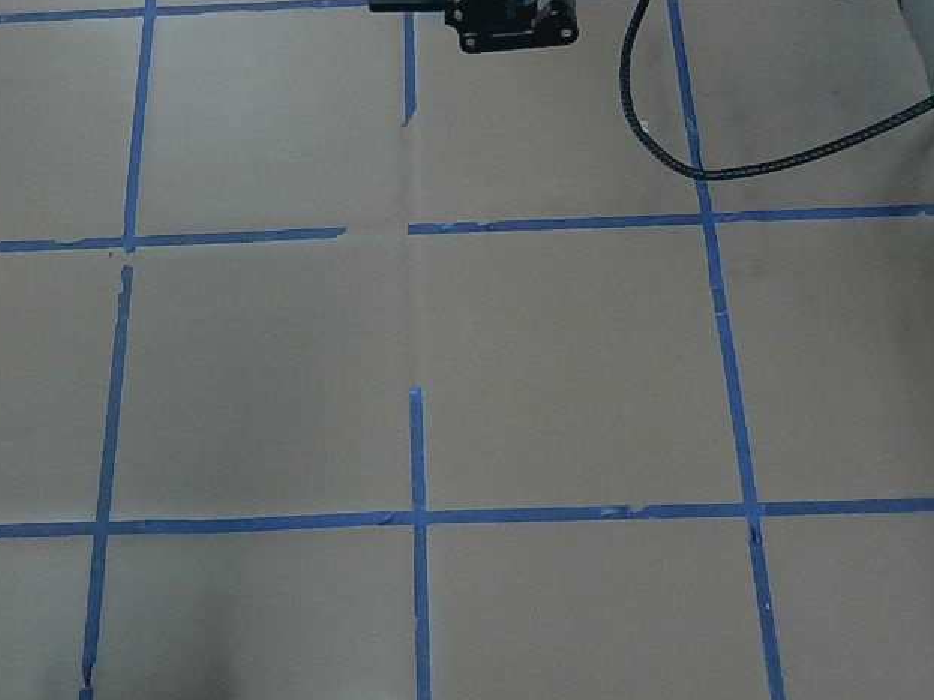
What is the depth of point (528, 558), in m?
0.771
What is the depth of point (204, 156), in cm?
92.6
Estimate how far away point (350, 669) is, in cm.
74.3
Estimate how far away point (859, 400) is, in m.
0.802
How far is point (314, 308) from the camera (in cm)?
86.1
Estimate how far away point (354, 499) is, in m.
0.792
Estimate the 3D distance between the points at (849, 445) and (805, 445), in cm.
3.2
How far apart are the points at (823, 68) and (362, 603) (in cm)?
60.3
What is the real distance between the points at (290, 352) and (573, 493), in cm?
24.7
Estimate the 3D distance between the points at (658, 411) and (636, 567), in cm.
11.8
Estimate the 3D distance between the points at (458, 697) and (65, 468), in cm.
34.4
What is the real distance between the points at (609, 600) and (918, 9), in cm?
48.3
